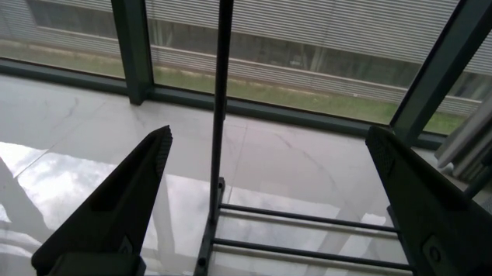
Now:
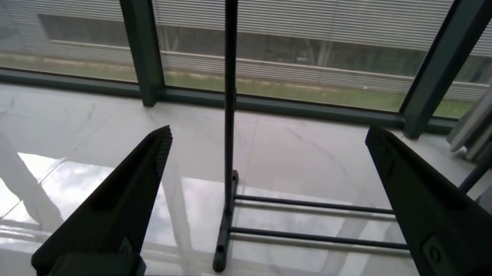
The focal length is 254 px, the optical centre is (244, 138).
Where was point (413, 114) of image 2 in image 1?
[404, 127]
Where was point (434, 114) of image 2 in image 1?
[424, 128]
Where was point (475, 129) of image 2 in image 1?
[462, 145]
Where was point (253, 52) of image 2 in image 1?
[247, 53]
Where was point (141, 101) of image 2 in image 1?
[127, 98]
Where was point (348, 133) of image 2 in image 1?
[338, 143]
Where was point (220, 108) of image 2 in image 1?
[209, 110]
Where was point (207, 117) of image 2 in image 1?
[195, 119]
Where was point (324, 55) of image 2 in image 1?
[317, 60]
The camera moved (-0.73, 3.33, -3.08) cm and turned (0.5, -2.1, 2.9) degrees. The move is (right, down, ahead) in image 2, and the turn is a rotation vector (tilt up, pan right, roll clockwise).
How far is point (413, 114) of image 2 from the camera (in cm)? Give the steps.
In image 1: (404, 127)
Lens distortion: small
Without the rotation = (404, 127) rotated by (-0.5, 2.1, -2.9) degrees = (416, 120)
Shift in y = 120 - 114 = 6 px, too small to triangulate
Estimated depth ≈ 128.8 cm
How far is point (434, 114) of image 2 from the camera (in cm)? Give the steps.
In image 1: (424, 128)
Lens distortion: small
Without the rotation = (424, 128) rotated by (-0.5, 2.1, -2.9) degrees = (438, 120)
Shift in y = 120 - 114 = 6 px, too small to triangulate
Estimated depth ≈ 138.6 cm
